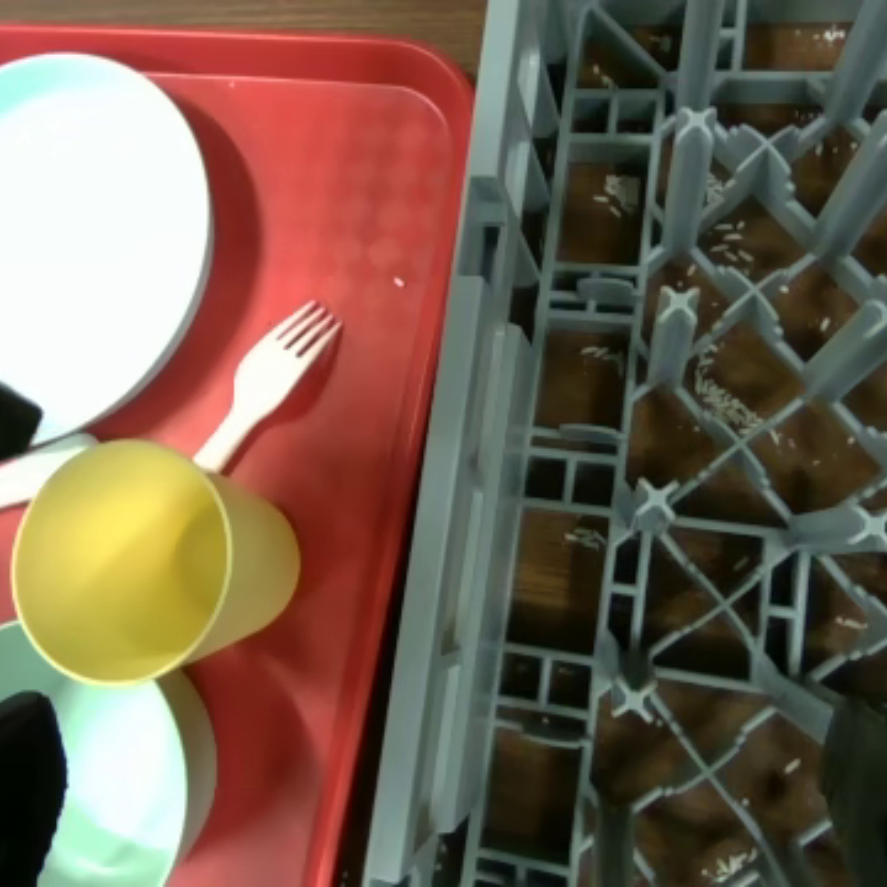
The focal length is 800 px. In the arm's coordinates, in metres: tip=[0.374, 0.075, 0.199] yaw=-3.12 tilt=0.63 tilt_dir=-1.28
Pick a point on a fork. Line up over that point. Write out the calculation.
Fork: pixel (294, 343)
Going straight down, the gripper lands at: (553, 633)
Error right in the image ≈ -0.104 m
Error up in the image ≈ 0.114 m
Image right, in the arm's axes = (cos(yaw), sin(yaw)) = (cos(-3.12), sin(-3.12)) = (-1.000, -0.022)
Image up, in the arm's axes = (-sin(yaw), cos(yaw)) = (0.022, -1.000)
Move = error right × image right + error up × image up = -0.104 × (-1.000, -0.022) + 0.114 × (0.022, -1.000) = (0.107, -0.112) m
Target = tip + move = (0.374, 0.075) + (0.107, -0.112) = (0.481, -0.037) m
Length of the move = √(0.107² + (-0.112)²) = 0.155 m
Already lined up (within 0.02 m)? 0.155 ≥ 0.02, so no
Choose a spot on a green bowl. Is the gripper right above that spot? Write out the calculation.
Green bowl: pixel (136, 728)
Going straight down, the gripper lands at: (553, 633)
Error right in the image ≈ -0.168 m
Error up in the image ≈ -0.041 m
Image right, in the arm's axes = (cos(yaw), sin(yaw)) = (cos(-3.12), sin(-3.12)) = (-1.000, -0.022)
Image up, in the arm's axes = (-sin(yaw), cos(yaw)) = (0.022, -1.000)
Move = error right × image right + error up × image up = -0.168 × (-1.000, -0.022) + (-0.041) × (0.022, -1.000) = (0.167, 0.045) m
Target = tip + move = (0.374, 0.075) + (0.167, 0.045) = (0.541, 0.120) m
Length of the move = √(0.167² + 0.045²) = 0.173 m
Lined up (within 0.02 m)? 0.173 ≥ 0.02, so no
